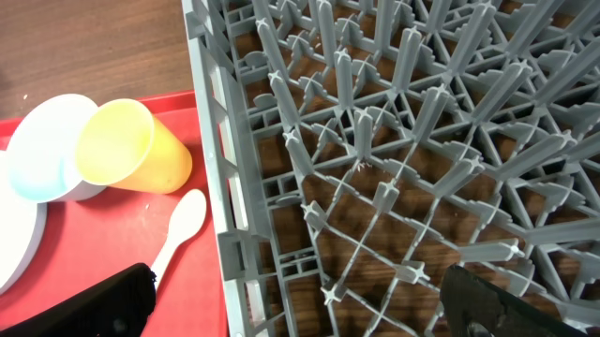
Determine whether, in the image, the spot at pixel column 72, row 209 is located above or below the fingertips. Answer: The spot at pixel column 72, row 209 appears above the fingertips in the image.
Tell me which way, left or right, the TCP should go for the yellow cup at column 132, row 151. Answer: In the photo, the yellow cup at column 132, row 151 is found to the left of the gripper.
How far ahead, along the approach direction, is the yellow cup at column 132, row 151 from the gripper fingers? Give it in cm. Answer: Counting only the direction the gripper points, the yellow cup at column 132, row 151 is ahead of the jaw tips by 21cm.
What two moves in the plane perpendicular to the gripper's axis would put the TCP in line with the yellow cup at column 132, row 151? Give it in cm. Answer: Aligning the claw with the yellow cup at column 132, row 151 in the end effector's frame takes 16cm left and 4cm down.
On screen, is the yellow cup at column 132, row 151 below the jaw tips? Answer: No.
